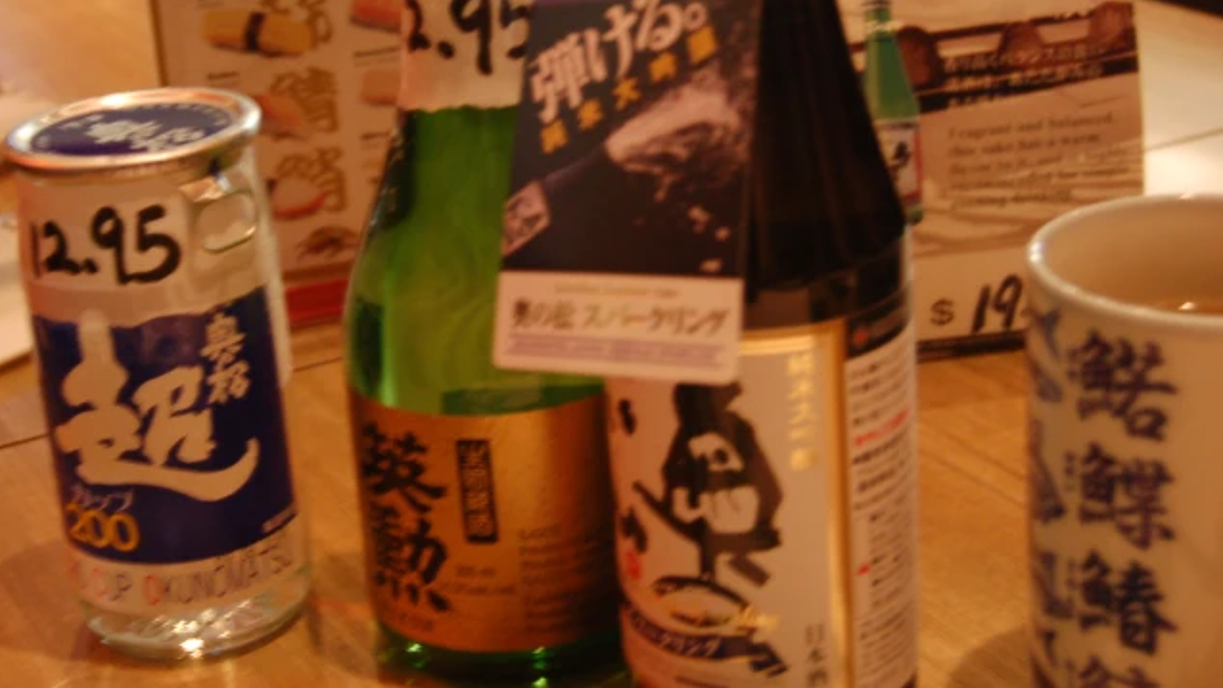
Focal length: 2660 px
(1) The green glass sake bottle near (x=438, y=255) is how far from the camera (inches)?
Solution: 24.5 inches
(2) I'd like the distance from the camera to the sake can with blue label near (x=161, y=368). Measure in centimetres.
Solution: 59.5 centimetres
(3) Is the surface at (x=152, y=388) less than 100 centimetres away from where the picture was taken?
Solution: Yes
